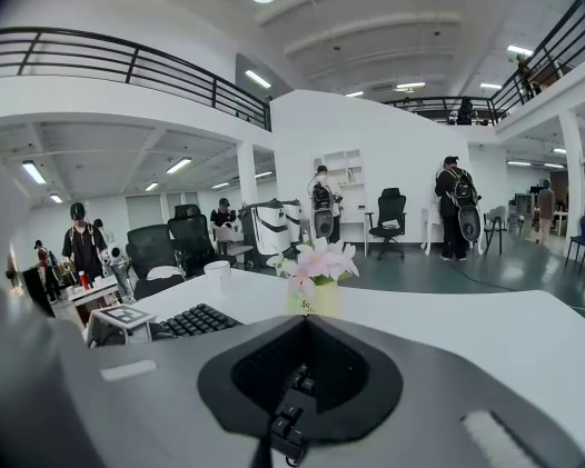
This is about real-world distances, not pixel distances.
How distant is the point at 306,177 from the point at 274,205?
1046 mm

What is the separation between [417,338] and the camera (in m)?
0.211

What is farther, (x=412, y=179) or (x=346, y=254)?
(x=412, y=179)

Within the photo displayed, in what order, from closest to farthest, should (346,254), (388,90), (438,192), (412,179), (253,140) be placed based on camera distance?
(346,254) < (438,192) < (412,179) < (253,140) < (388,90)

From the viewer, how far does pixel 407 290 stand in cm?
139.3

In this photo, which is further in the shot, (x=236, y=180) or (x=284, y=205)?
(x=236, y=180)

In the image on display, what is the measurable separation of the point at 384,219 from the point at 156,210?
664.2cm

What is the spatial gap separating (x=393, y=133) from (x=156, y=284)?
11.989ft

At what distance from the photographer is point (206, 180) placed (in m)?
5.194

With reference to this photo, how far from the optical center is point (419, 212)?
225.7 centimetres

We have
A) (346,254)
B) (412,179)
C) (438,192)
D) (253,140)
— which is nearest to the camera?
(346,254)

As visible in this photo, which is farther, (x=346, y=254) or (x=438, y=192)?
(x=438, y=192)

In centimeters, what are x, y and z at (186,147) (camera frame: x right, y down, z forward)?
(-216.7, -173.4, 290.2)

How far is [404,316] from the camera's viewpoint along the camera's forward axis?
0.272 metres

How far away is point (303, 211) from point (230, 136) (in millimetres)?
1881

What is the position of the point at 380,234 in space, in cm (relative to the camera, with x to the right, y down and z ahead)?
(128.7, 0.0, 224.8)

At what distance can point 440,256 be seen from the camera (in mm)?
1855

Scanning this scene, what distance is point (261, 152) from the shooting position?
141.11 inches

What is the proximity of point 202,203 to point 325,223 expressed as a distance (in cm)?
523.1

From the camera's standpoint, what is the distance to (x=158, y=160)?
9.984ft

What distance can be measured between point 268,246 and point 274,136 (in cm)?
241.3

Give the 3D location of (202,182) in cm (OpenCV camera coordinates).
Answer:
(-302.0, -170.3, 521.2)

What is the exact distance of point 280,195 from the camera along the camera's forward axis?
344.2 centimetres
